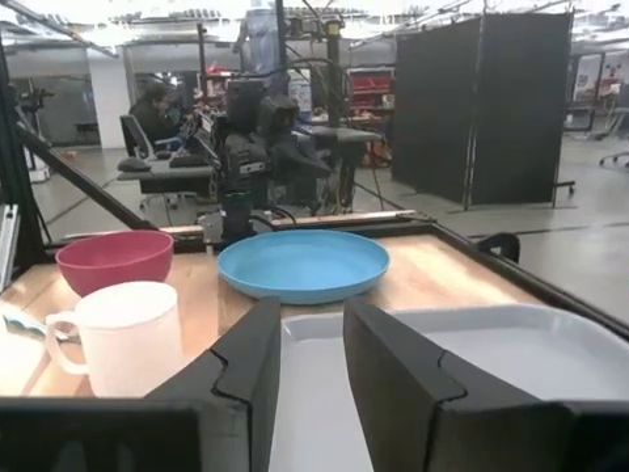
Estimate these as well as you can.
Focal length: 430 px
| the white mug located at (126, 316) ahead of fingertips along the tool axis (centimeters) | 20.1 |
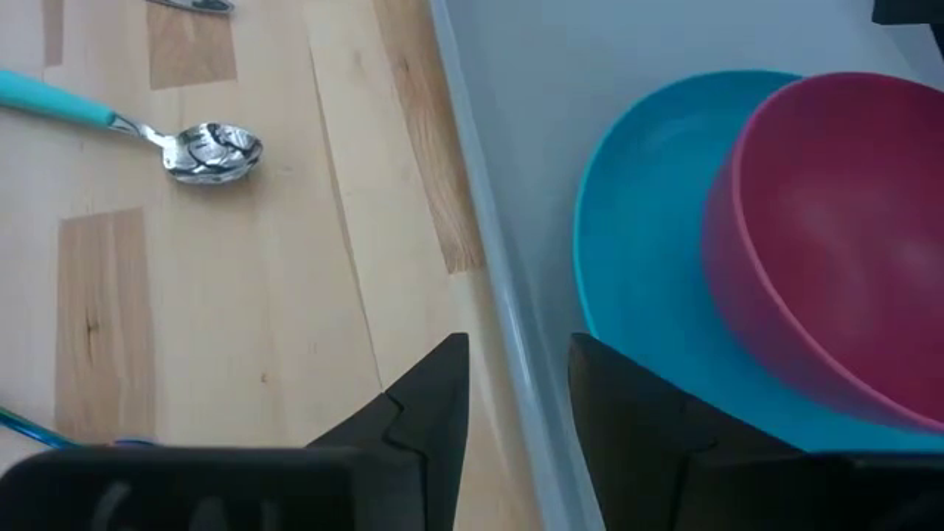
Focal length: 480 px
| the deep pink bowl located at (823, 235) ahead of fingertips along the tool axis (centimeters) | 13.9 |
